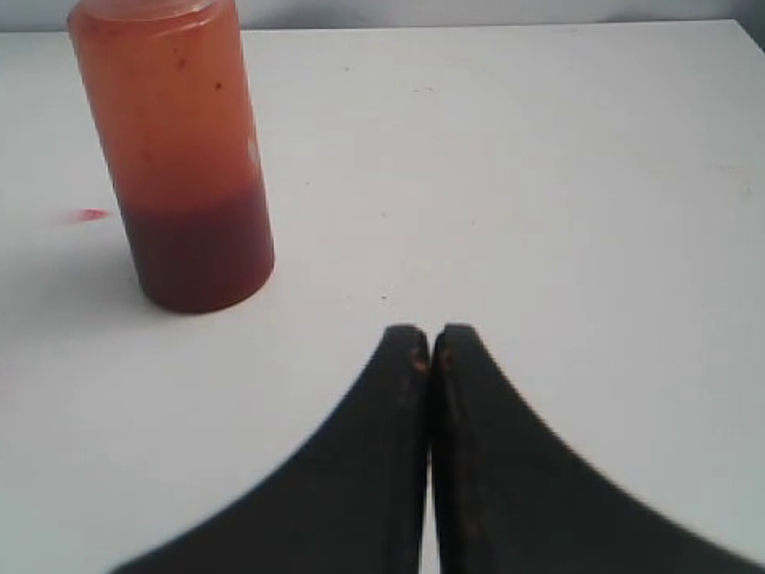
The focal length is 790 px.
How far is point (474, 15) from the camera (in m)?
0.711
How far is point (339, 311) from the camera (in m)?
0.396
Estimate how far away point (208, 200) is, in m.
0.367
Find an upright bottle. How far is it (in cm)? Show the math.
Pixel: (176, 113)
Endpoints: (89, 102), (243, 61)
Apparent span = sqrt((243 - 89)^2 + (102 - 61)^2) = 159 px
Actual span: about 6.7 cm
Distance = focal length * actual span / apparent span = 790 * 6.7 / 159 = 33.3 cm
